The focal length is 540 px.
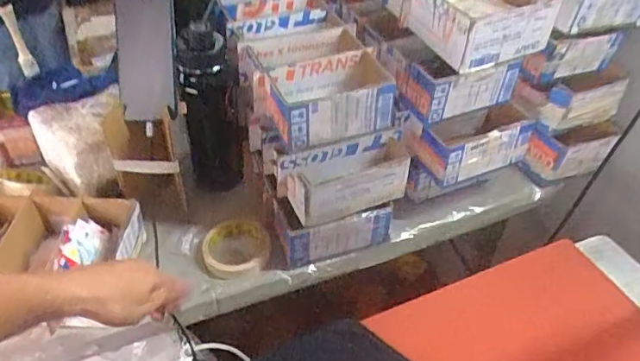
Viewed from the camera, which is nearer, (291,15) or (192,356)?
(192,356)

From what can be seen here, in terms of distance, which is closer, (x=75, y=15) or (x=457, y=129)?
(x=457, y=129)

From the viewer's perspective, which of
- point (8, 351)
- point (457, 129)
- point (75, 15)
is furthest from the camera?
point (75, 15)

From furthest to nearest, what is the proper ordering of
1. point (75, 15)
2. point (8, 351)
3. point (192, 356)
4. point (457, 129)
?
1. point (75, 15)
2. point (457, 129)
3. point (192, 356)
4. point (8, 351)

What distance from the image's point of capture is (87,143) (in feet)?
2.654

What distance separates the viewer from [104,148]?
79.6 cm

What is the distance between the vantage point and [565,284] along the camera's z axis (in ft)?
1.899

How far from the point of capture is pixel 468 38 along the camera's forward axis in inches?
26.55

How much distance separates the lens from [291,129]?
68.0 centimetres

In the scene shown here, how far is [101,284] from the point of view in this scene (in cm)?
51.4

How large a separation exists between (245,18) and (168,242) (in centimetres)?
37.2

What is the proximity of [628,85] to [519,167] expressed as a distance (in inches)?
9.27

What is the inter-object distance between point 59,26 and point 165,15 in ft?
2.896

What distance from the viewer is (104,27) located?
131.9 centimetres

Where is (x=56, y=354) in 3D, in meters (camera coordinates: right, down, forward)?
(-0.332, 0.219, 0.673)

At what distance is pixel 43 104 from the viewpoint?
0.855 m

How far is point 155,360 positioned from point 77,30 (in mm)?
955

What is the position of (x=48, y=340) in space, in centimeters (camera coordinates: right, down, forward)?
(-34.5, 20.3, 68.0)

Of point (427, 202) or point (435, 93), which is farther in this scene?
point (427, 202)

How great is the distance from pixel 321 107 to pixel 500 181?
1.247ft

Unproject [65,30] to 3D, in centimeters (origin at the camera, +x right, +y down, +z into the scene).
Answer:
(-67.0, -39.4, 140.8)

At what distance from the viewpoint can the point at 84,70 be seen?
937mm

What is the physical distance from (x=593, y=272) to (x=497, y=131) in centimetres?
22.7
